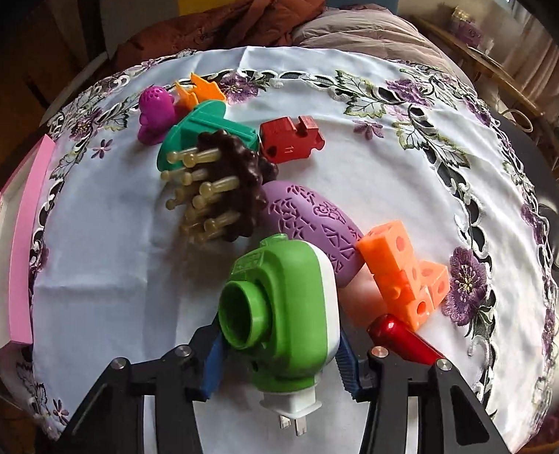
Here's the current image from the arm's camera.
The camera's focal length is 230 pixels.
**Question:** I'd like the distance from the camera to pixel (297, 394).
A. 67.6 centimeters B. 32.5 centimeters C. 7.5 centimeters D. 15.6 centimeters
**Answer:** C.

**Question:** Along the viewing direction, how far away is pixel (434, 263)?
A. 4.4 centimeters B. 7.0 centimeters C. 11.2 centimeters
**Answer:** C.

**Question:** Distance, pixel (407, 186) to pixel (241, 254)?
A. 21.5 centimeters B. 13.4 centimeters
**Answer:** B.

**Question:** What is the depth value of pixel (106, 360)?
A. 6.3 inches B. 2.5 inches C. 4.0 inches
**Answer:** C.

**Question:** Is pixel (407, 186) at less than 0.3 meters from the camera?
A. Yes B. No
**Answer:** A.

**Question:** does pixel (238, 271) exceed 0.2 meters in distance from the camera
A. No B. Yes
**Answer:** A.

